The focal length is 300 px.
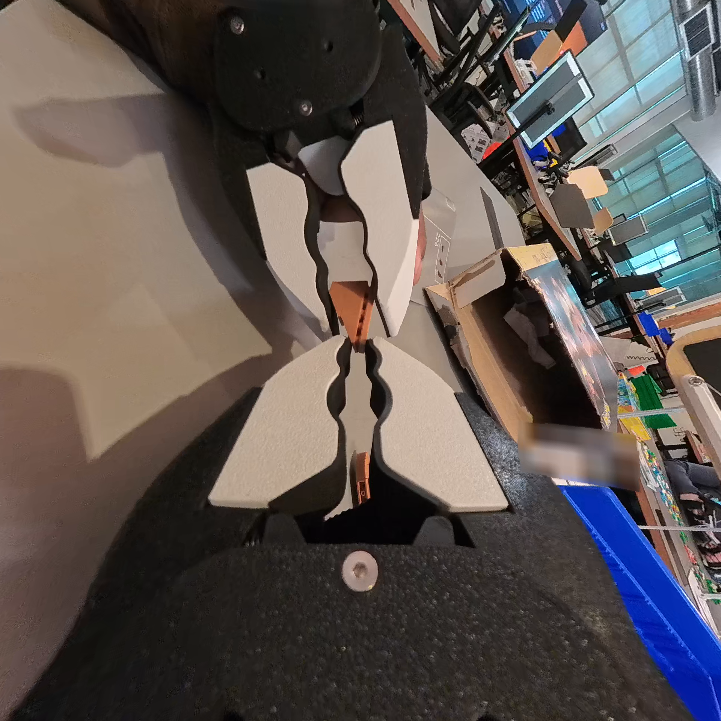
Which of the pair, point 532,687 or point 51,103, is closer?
point 532,687

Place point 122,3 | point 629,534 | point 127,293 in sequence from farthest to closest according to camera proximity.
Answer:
point 629,534 > point 122,3 > point 127,293

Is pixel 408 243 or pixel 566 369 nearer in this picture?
pixel 408 243

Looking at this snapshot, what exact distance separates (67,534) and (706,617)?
77.21 inches

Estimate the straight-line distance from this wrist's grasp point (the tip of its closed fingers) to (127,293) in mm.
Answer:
117

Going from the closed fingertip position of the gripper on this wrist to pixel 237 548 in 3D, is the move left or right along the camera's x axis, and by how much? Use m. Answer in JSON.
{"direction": "left", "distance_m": 0.021}

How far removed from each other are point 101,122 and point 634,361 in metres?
6.368

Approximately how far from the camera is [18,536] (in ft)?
0.336

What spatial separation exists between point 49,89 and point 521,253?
16.36 inches

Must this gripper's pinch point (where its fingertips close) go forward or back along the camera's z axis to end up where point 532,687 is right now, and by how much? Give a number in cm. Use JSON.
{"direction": "back", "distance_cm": 10.5}

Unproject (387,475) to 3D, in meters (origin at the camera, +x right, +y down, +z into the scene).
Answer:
(0.006, 0.027, 0.070)

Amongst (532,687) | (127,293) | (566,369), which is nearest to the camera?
(532,687)

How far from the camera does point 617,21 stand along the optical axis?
484.6 cm

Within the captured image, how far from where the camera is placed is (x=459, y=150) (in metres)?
0.648

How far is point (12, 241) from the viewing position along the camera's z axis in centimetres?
12.7

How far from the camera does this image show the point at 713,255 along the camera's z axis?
4.986 meters

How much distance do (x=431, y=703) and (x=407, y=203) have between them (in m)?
0.147

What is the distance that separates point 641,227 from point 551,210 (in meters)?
2.107

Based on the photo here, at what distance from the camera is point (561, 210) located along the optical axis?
7.451ft

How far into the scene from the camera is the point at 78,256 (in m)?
0.141

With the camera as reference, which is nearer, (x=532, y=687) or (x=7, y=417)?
(x=532, y=687)

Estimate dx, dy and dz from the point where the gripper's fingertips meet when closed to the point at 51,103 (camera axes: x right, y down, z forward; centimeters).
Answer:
(-15.8, -12.4, 1.1)

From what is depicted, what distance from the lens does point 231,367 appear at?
0.556 feet

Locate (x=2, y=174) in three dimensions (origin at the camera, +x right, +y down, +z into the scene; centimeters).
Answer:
(-15.7, -8.2, 13.3)

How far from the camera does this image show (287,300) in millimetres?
211

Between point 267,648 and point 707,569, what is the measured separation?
94.68 inches

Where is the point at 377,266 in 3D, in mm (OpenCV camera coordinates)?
(8, -44, 141)
